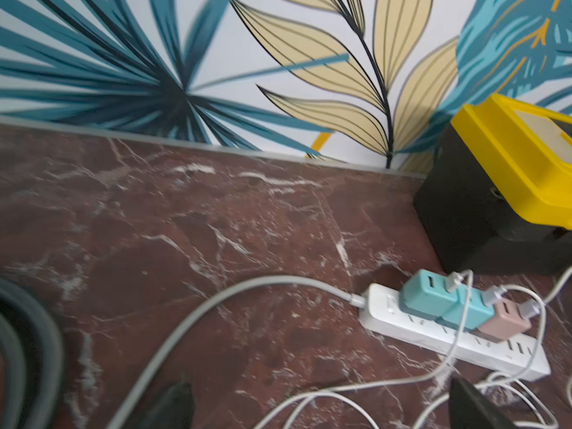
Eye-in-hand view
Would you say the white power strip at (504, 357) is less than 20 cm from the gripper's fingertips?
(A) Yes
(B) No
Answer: (B)
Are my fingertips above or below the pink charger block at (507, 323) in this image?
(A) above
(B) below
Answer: (B)
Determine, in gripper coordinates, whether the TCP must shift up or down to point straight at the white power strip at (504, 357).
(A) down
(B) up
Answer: (A)
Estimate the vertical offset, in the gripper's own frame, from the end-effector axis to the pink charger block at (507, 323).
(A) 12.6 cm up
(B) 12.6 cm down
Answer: (B)
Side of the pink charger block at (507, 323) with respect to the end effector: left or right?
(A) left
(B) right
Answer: (B)
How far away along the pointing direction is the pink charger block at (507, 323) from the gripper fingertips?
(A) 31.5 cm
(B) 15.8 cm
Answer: (B)
